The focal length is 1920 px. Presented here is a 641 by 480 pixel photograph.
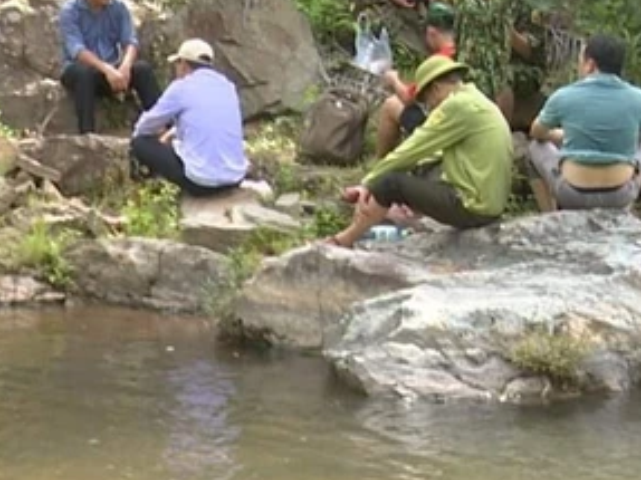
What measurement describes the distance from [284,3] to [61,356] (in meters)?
4.77

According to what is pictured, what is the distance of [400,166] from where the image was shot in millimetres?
9828

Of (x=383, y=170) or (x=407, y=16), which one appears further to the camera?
(x=407, y=16)

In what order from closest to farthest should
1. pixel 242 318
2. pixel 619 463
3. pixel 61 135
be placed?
pixel 619 463 → pixel 242 318 → pixel 61 135

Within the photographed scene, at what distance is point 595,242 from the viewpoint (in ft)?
31.4

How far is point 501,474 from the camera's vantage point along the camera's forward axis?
7244 millimetres

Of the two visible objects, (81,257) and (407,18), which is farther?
(407,18)

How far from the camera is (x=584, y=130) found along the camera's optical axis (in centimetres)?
1008

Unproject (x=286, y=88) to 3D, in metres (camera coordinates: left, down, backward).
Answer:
(0.23, -1.03, -12.92)

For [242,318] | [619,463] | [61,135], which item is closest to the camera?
[619,463]

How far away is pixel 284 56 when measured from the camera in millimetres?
13023

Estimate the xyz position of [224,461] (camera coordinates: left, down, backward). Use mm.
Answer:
(365, 834, -7296)

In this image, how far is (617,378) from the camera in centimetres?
876

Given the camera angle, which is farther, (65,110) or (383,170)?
(65,110)

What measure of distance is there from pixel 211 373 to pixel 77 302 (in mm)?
1721

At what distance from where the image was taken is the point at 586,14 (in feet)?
37.6

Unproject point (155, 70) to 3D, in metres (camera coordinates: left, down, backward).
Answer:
(1.13, -1.16, -13.05)

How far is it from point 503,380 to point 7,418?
222 cm

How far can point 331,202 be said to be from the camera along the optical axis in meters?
11.4

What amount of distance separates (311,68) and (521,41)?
166 cm

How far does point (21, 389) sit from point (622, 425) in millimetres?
2572

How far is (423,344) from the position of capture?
28.3ft

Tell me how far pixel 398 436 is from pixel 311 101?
507 cm
